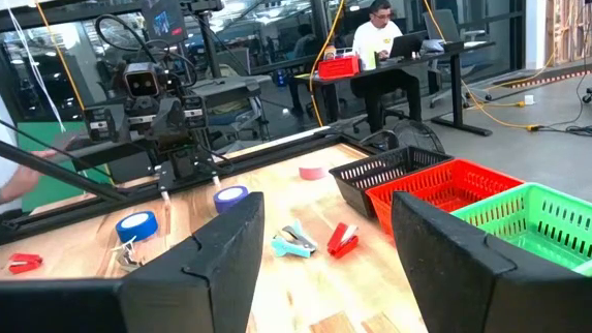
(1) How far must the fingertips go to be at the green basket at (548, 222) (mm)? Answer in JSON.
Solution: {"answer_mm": 354}
